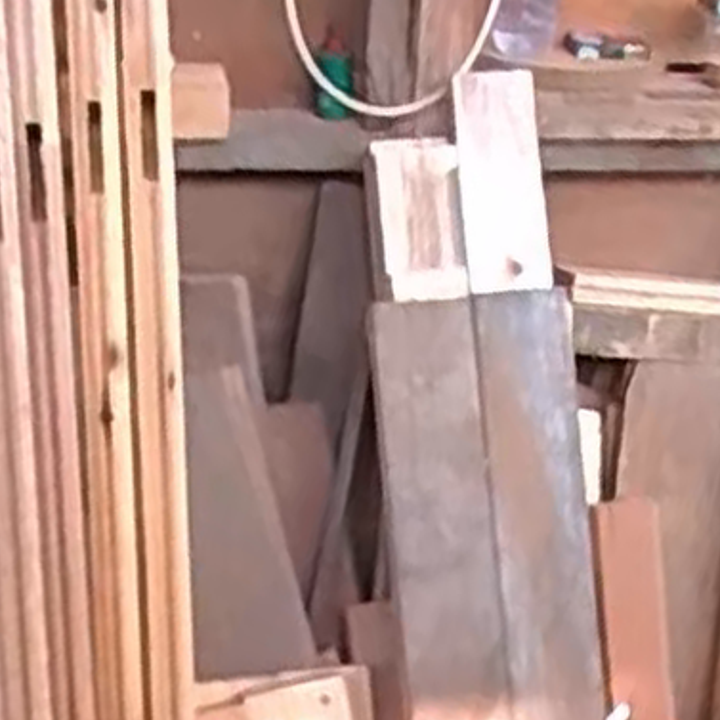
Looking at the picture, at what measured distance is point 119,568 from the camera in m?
1.222

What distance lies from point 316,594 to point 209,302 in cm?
35.7

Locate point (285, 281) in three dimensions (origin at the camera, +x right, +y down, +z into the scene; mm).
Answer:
(-89, -95, 1705)

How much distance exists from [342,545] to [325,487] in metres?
0.071

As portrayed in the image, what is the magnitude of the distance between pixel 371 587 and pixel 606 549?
0.344 m

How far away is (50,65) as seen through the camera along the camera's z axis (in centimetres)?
109.6

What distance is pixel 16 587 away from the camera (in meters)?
1.132

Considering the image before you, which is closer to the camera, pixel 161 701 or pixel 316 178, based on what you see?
pixel 161 701

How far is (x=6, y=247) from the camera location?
109.0 cm

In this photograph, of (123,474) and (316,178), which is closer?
(123,474)

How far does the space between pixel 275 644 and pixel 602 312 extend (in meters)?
0.545

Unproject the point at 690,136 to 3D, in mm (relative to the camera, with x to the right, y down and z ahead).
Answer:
(380, -257, 1592)

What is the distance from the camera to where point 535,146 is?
1.555 meters

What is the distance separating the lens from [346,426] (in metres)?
1.626

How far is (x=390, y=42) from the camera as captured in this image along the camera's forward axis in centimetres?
154.5

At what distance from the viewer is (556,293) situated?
4.823 feet

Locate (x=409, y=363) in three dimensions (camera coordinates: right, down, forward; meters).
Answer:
(0.050, 0.004, 1.403)

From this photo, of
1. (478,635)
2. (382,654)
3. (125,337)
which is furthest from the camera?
(382,654)

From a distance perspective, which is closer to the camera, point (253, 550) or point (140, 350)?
point (140, 350)

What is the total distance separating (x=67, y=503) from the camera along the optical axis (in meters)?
1.158

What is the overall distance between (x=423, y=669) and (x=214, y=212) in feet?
1.964

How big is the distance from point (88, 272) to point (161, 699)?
1.285ft

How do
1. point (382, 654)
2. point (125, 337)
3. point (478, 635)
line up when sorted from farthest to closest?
point (382, 654), point (478, 635), point (125, 337)
